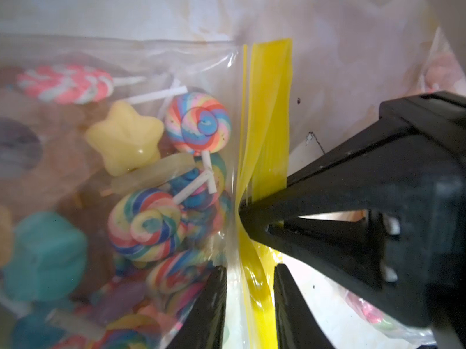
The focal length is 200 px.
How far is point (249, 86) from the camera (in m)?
0.09
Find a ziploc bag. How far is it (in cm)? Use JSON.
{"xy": [102, 141], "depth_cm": 6.5}
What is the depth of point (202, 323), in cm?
6.3
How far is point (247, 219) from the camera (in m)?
0.10
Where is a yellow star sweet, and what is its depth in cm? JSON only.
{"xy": [124, 137], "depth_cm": 6.7}
